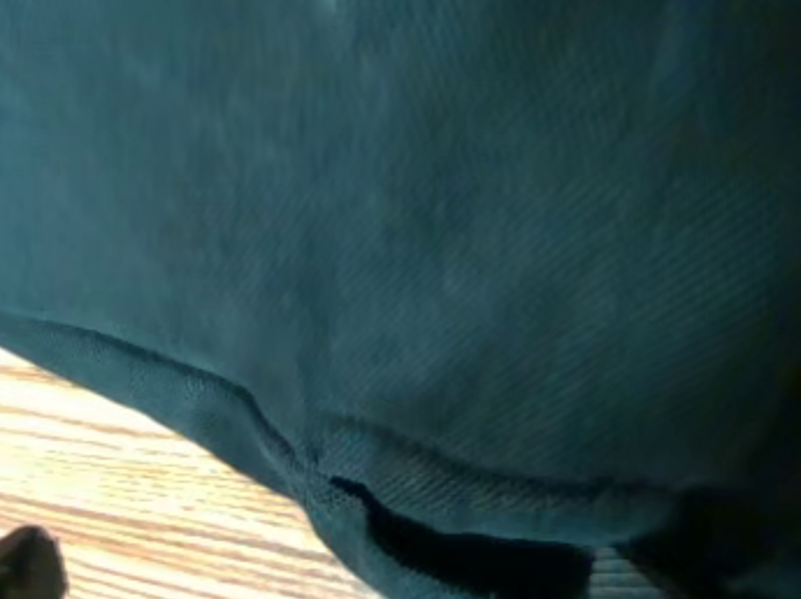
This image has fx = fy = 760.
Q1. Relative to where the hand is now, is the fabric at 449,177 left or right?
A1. right

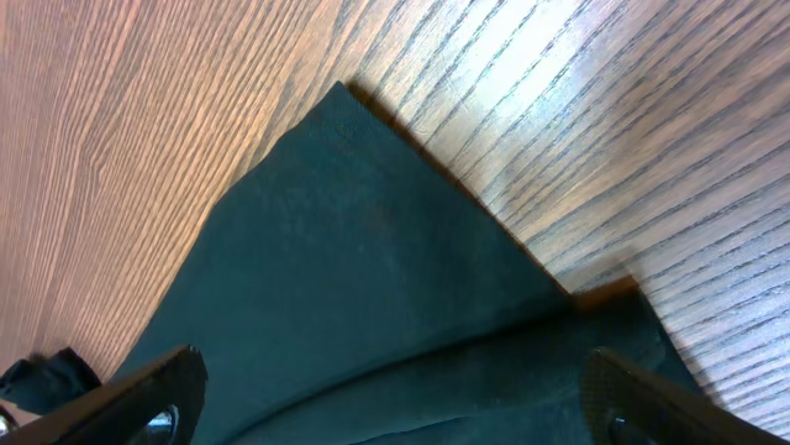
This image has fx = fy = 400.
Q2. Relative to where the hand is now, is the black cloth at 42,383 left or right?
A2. left

